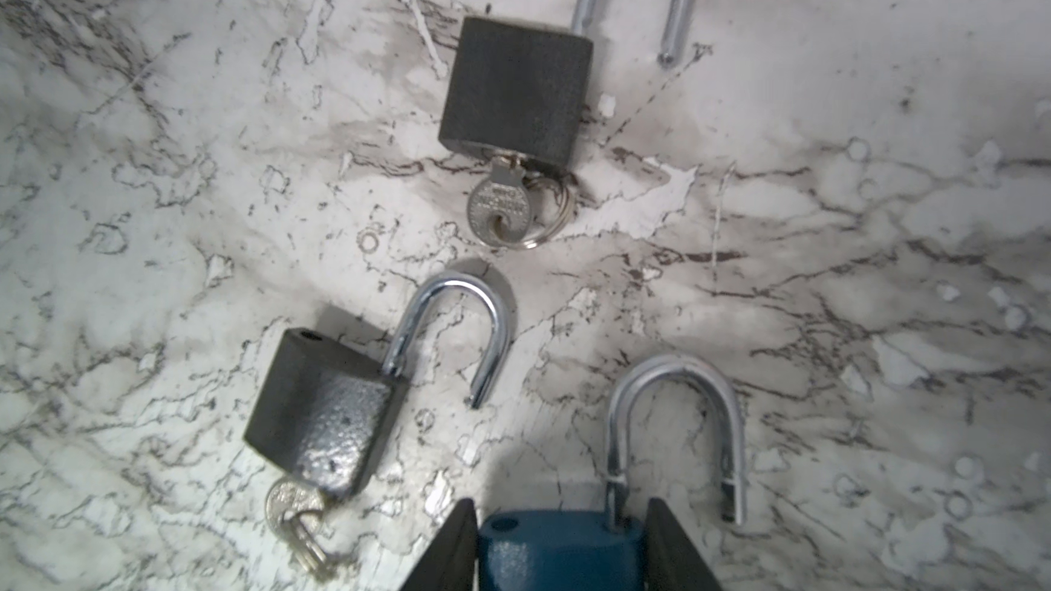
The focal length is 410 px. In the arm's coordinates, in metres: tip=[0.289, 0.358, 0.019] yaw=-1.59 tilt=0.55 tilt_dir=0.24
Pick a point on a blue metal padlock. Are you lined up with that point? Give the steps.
Blue metal padlock: pixel (560, 587)
Where the gripper would land: (559, 525)
Error right in the image ≈ 0.002 m
Error up in the image ≈ -0.006 m
Image right, in the arm's axes = (cos(yaw), sin(yaw)) = (cos(-1.59), sin(-1.59)) = (-0.019, -1.000)
Image up, in the arm's axes = (-sin(yaw), cos(yaw)) = (1.000, -0.019)
Move = error right * image right + error up * image up = 0.002 * (-0.019, -1.000) + (-0.006) * (1.000, -0.019) = (-0.006, -0.002) m
New position = tip + move = (0.289, 0.358) + (-0.006, -0.002) = (0.283, 0.356) m
Length of the move = sqrt((-0.006)^2 + (-0.002)^2) = 0.006 m
Lined up (within 0.02 m)? 0.006 < 0.02, so yes
